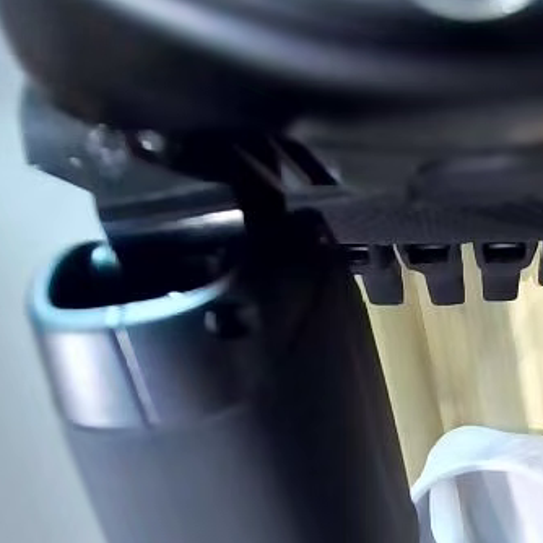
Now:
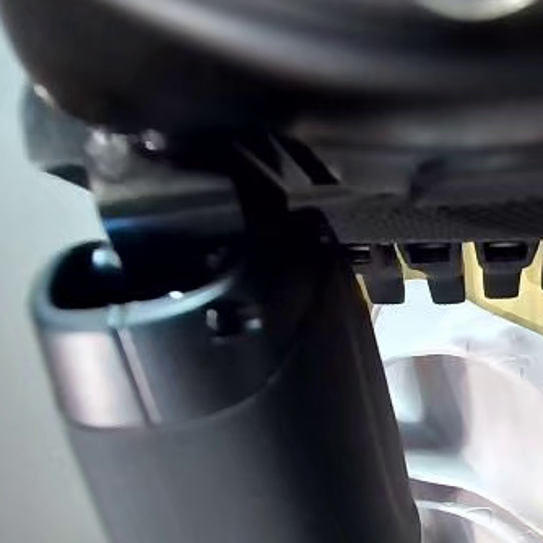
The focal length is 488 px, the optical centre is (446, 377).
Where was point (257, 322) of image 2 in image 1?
on the gripper
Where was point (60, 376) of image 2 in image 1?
on the gripper
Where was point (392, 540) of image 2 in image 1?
on the gripper
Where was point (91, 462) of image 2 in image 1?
on the gripper
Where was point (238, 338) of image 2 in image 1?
on the gripper
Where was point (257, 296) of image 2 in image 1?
on the gripper
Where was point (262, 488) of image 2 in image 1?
on the gripper
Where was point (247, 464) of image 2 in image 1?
on the gripper
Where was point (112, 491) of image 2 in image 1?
on the gripper
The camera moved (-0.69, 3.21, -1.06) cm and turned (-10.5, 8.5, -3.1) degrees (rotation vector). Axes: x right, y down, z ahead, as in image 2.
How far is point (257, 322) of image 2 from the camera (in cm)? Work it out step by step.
In image 1: it moves with the camera, so can't triangulate
Depth by eye ≈ 4.8 cm
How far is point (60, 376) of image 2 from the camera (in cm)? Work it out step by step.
In image 1: it moves with the camera, so can't triangulate
Depth by eye ≈ 4.5 cm
